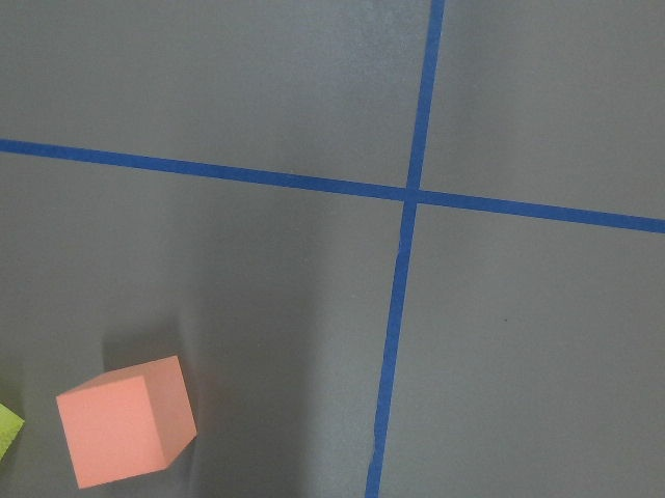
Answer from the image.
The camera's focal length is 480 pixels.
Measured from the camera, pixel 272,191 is 368 mm away.
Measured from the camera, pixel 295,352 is 365 mm away.
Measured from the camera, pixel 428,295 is 362 mm away.
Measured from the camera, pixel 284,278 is 367 mm away.
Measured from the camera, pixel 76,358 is 373 mm away.
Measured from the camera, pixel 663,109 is 356 mm away.
